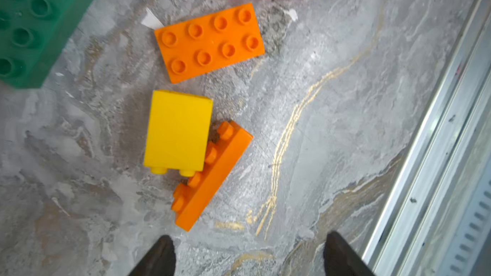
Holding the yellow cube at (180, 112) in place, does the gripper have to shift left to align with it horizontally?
Yes
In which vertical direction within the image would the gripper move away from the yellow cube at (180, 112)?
Down
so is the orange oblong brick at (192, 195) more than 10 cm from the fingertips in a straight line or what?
No
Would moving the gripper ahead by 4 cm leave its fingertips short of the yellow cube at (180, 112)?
Yes
